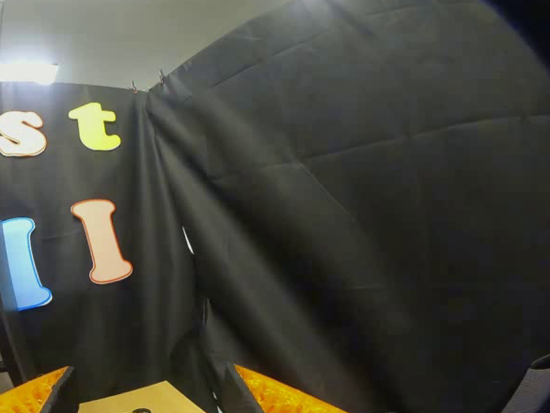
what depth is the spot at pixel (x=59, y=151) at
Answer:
approx. 81.7 cm
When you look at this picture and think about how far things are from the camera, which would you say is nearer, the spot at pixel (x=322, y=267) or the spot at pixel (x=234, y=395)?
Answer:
the spot at pixel (x=234, y=395)
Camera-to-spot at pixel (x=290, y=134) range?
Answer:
approx. 78.1 cm
